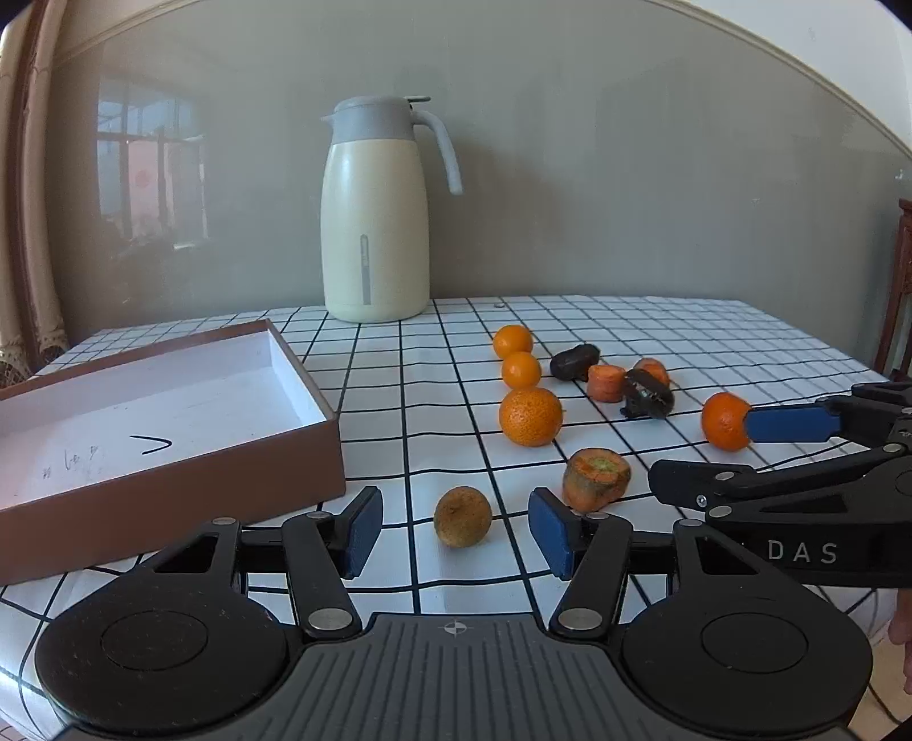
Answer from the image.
Query: For a two-finger grasp, how wide is the small brown fruit?
Result: around 2.6 centimetres
Query: Find which of the small brown fruit and the cream thermos jug lies farther from the camera.
Result: the cream thermos jug
Query: The carrot stub or the empty brown box: which one is nearer the camera?
Result: the carrot stub
